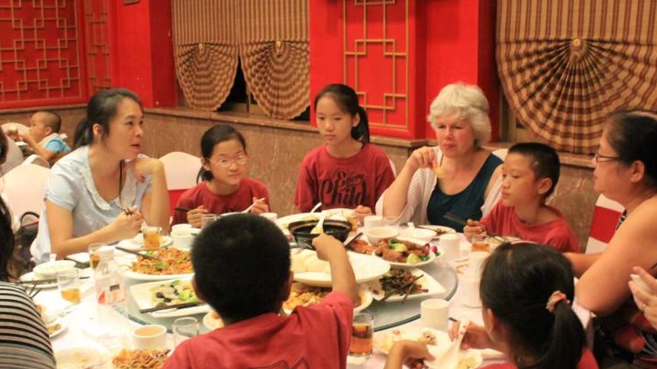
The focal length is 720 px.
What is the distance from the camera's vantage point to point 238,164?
10.7 ft

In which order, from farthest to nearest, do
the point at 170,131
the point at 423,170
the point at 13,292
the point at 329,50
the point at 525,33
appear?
the point at 170,131, the point at 329,50, the point at 525,33, the point at 423,170, the point at 13,292

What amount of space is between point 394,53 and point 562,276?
3.39 metres

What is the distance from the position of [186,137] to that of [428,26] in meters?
3.05

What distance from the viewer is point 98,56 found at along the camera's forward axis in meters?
7.77

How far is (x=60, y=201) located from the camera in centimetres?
299

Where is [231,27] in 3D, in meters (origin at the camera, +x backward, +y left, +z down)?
(-6.18, 0.82, -1.34)

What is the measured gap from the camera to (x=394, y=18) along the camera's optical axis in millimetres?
4610

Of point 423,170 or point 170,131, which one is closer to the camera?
point 423,170

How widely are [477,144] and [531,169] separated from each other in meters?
0.63

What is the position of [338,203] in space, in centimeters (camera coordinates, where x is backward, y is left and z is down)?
(-359, -5, 9)

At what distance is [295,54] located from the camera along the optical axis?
557 cm

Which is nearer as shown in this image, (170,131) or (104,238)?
(104,238)

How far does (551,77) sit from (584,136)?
38cm

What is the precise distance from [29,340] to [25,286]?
103 cm

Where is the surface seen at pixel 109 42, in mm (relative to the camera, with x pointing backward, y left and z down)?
(-7552, 2250, -1468)

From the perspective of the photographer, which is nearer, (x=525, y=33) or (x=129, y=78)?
(x=525, y=33)

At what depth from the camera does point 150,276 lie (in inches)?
89.7

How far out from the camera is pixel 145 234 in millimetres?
2644

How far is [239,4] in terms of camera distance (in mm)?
6024

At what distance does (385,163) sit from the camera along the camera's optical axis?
3.64 metres

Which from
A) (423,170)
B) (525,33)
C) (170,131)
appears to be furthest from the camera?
(170,131)

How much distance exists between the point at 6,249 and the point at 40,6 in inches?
265
